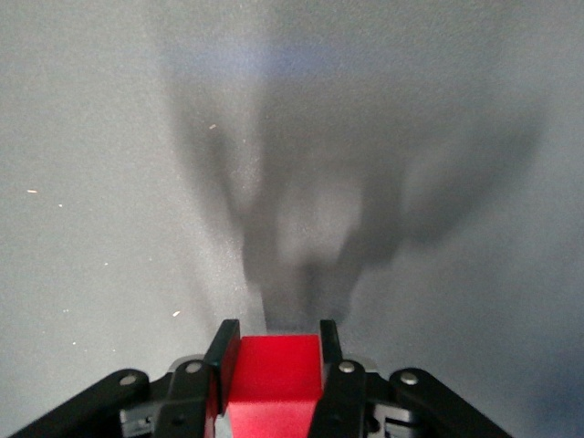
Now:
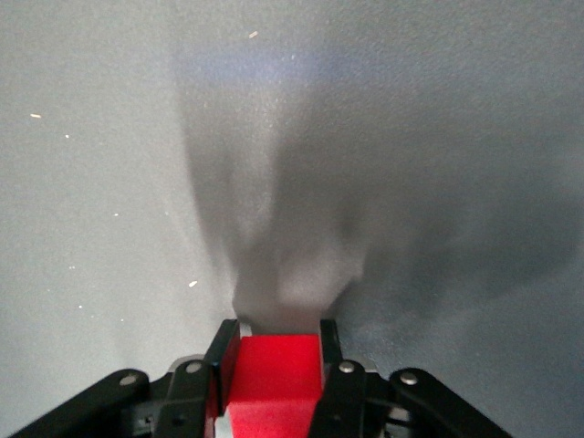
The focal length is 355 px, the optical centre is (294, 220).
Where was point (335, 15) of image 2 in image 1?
[273, 112]
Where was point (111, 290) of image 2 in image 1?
[104, 326]
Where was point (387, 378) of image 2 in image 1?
on the gripper
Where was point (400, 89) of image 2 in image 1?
[325, 160]
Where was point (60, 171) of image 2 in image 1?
[55, 232]
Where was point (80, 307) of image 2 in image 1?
[75, 343]
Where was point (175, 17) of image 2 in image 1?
[150, 116]
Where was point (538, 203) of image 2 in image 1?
[434, 231]
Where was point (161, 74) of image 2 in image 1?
[140, 156]
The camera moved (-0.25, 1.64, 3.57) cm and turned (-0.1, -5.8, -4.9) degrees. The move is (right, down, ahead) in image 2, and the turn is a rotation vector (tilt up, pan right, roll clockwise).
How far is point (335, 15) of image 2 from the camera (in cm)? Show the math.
Same point in image 1: (273, 112)
Lens distortion: small
With the camera's turn undone = (273, 112) rotated by (0.1, 5.8, 4.9) degrees = (318, 111)
Disparity in y = 111 - 15 = 96 px
Pixels from centre = 111 - 220 = -109 px
Depth = (focal length * move down - pixels from centre * move ahead) / disparity = (355 * 1.64 - (-109) * 3.57) / 96 = (582.2 - (-389.13)) / 96 = 971.33 / 96 = 10.1 cm
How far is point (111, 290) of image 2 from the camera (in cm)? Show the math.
Same point in image 1: (104, 326)
Lens distortion: small
With the camera's turn undone = (104, 326) rotated by (0.1, 5.8, 4.9) degrees = (140, 306)
Disparity in x = 140 - 111 = 29 px
Pixels from centre = 140 - 294 = -154 px
Depth = (focal length * move right - pixels from centre * move ahead) / disparity = (355 * (-0.25) - (-154) * 3.57) / 29 = (-88.75 - (-549.78)) / 29 = 461.03 / 29 = 15.9 cm
